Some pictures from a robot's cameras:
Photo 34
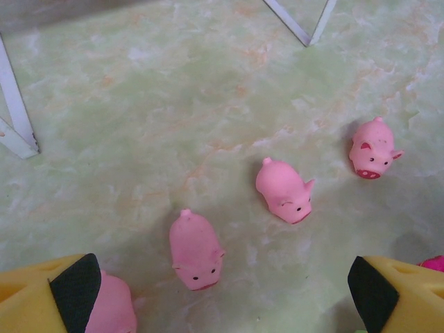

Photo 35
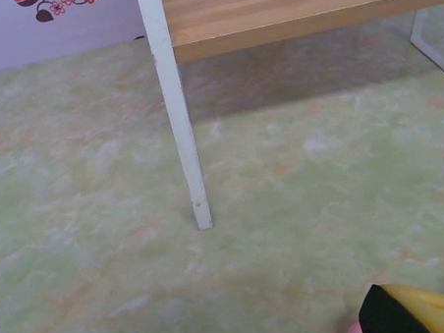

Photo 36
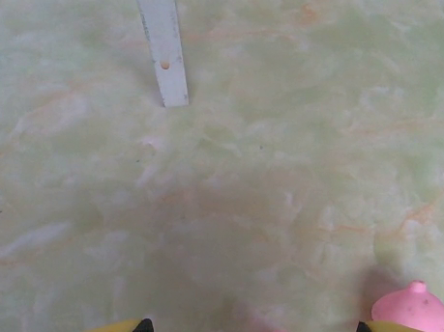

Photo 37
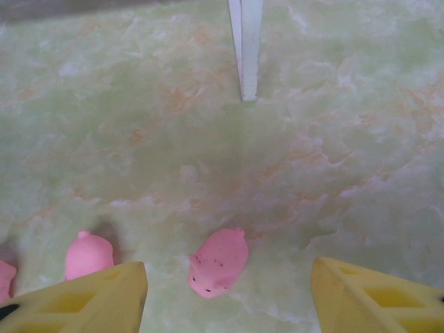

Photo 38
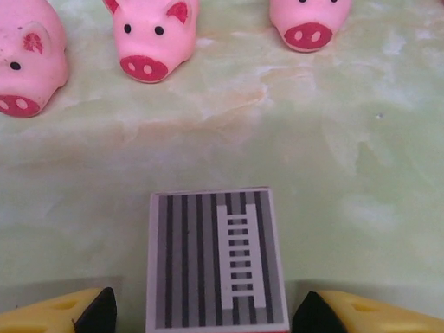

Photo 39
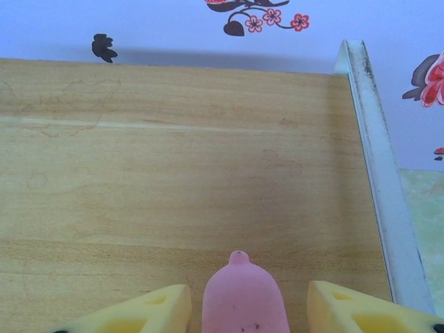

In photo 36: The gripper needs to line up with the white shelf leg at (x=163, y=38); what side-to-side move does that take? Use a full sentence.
Compared with the fingertips, the white shelf leg at (x=163, y=38) sits off to the side by 34 millimetres to the left.
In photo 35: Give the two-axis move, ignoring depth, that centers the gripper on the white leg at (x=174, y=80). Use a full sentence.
To face the white leg at (x=174, y=80) head-on, the hand should translate 4 millimetres to the left and 2 millimetres up.
